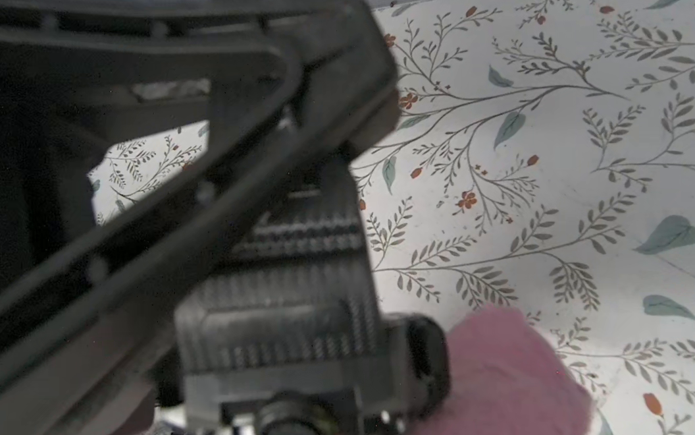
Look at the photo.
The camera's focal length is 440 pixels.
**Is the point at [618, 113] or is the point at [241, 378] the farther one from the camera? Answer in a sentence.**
The point at [618, 113] is the farther one.

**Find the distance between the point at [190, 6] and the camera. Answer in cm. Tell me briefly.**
Around 6.6 centimeters.

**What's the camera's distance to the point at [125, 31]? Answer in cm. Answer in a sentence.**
The point at [125, 31] sits about 6.5 centimeters away.

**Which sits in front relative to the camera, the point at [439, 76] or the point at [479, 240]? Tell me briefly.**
The point at [479, 240].

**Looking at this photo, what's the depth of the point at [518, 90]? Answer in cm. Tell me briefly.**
About 34.6 centimeters from the camera.

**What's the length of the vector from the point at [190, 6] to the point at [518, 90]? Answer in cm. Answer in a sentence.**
My estimate is 32.6 centimeters.

